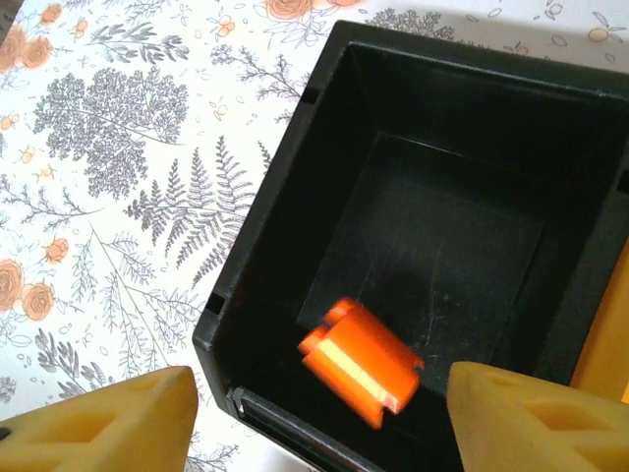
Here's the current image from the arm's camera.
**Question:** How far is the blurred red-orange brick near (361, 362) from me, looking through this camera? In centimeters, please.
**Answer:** 15.2 cm.

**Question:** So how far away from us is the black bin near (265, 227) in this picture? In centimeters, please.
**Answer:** 14.9 cm.

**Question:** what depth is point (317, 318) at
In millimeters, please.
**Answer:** 211 mm.

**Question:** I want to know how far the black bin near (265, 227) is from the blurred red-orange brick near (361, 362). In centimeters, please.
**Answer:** 6.5 cm.

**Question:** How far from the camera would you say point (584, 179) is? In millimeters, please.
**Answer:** 158 mm.

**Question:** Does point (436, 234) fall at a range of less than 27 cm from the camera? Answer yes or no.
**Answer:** Yes.

